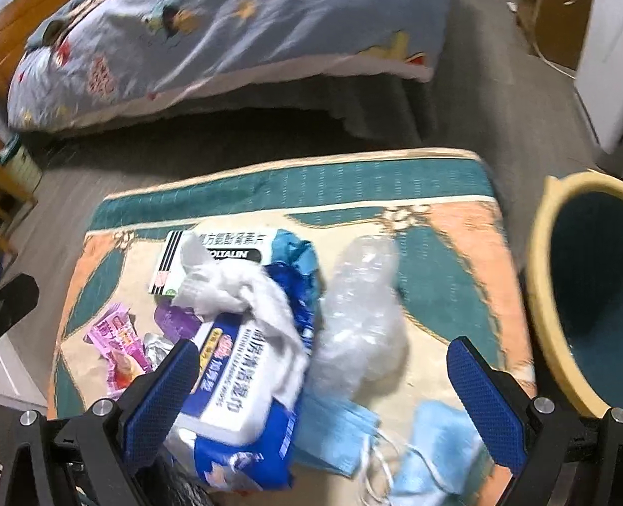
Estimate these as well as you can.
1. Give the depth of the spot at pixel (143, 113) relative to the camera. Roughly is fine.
24 in
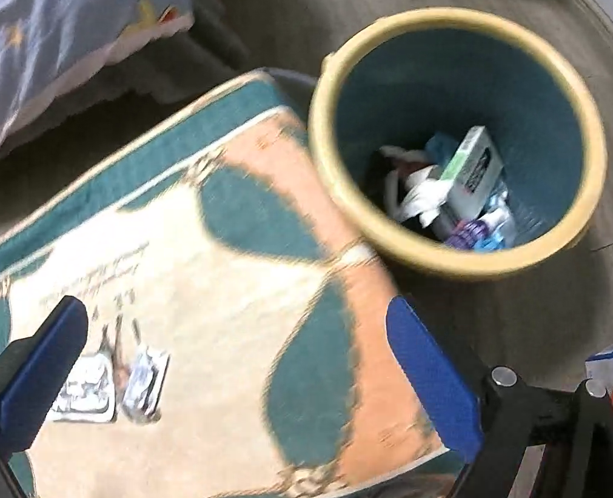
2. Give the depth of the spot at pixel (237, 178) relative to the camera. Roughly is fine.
13 in
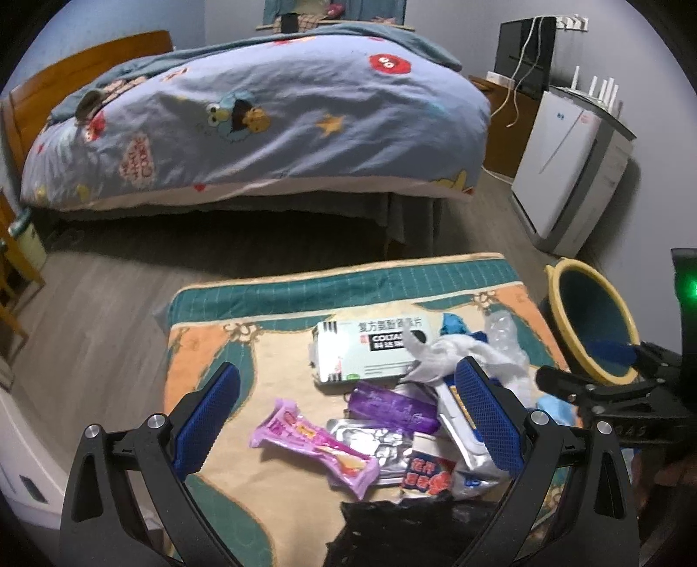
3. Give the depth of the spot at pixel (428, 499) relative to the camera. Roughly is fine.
5 in
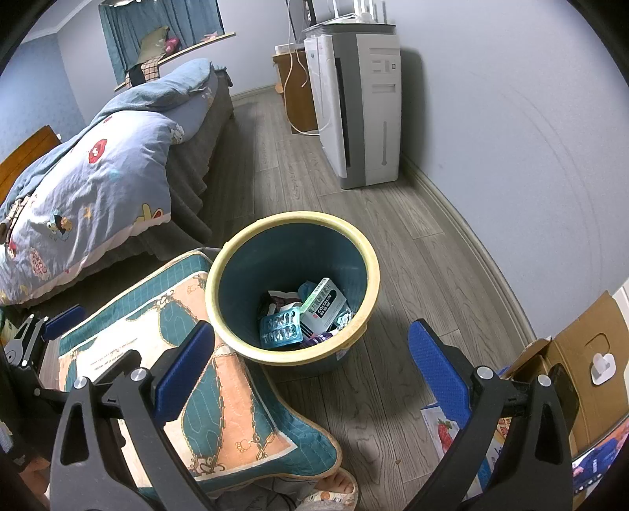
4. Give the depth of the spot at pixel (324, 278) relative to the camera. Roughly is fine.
20 in
